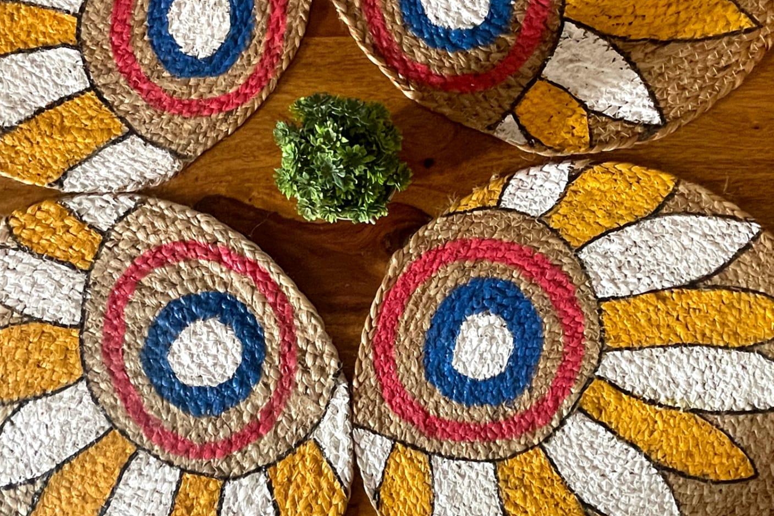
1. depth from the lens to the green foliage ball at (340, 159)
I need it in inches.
26.5 in.
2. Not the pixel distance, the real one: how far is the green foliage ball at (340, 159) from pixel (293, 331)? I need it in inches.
7.4 in.
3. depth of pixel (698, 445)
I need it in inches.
30.3 in.
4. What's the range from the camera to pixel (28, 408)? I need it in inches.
30.7 in.
